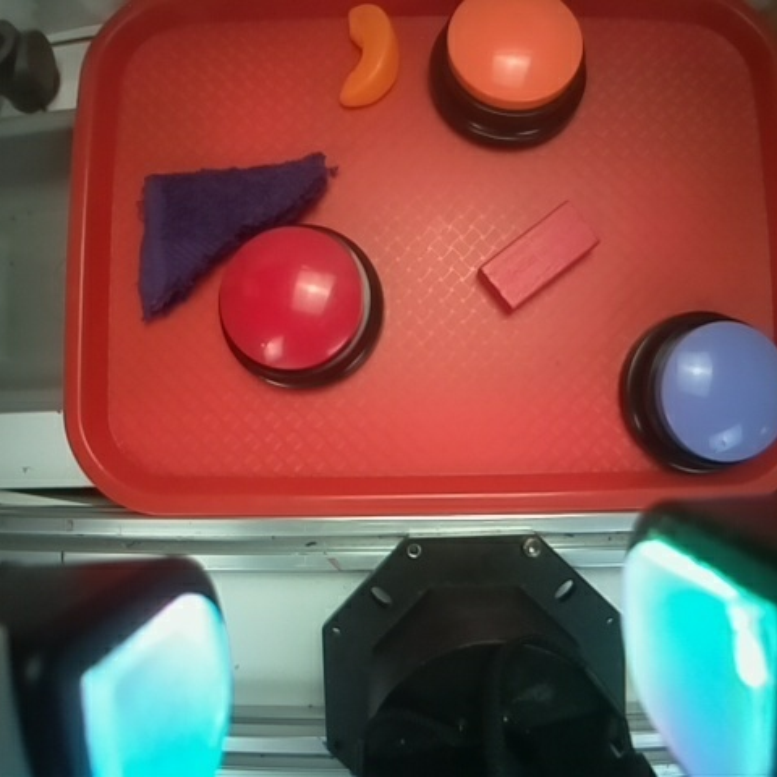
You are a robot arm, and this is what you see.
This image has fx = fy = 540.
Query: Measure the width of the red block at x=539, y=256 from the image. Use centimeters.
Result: Around 2.9 cm
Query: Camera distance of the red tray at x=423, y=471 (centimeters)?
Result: Around 28.5 cm
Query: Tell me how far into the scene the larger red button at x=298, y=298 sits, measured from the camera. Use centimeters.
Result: Around 25.1 cm
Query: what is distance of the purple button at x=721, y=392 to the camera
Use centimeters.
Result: Around 25.7 cm
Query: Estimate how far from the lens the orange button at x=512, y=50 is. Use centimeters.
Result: Around 26.0 cm
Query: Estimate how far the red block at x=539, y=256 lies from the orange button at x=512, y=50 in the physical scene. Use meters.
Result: Around 0.103 m
